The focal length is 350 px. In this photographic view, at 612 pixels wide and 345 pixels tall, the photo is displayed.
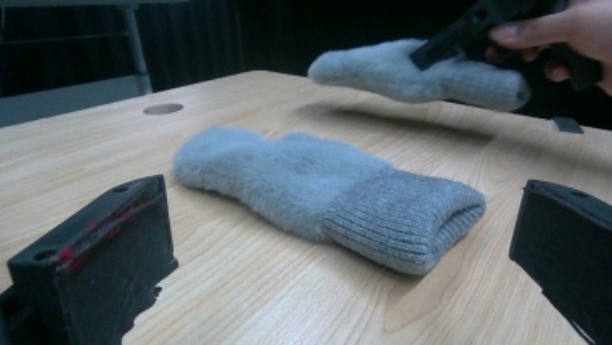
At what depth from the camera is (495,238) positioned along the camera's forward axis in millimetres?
211

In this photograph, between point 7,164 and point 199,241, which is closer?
point 199,241

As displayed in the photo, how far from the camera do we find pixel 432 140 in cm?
35.3

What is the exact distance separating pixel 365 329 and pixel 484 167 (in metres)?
0.20

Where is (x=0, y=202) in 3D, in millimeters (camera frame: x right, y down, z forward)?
(-225, 23, 256)

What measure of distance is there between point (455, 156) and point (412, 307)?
0.19m

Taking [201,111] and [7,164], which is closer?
[7,164]

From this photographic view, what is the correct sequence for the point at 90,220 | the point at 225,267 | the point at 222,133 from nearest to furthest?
1. the point at 90,220
2. the point at 225,267
3. the point at 222,133

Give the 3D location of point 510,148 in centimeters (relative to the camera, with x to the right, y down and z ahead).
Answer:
(19.5, -2.3, 33.0)

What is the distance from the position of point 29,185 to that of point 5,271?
0.380ft

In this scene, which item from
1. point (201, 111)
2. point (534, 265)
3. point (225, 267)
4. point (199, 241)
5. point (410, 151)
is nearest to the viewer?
point (534, 265)

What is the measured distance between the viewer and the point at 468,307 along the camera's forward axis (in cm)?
16.4

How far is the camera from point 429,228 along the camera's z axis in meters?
0.17

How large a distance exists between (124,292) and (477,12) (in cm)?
31.3

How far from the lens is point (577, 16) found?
0.808 ft

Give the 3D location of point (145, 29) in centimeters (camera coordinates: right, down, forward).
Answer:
(-53.1, -47.3, 115.9)

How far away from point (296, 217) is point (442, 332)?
0.10 meters

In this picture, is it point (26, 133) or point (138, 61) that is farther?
point (138, 61)

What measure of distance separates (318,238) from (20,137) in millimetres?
373

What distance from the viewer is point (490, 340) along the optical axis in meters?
0.15

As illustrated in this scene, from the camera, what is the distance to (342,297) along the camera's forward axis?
172 millimetres

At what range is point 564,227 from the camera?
3.00 inches

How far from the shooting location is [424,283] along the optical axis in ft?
0.59
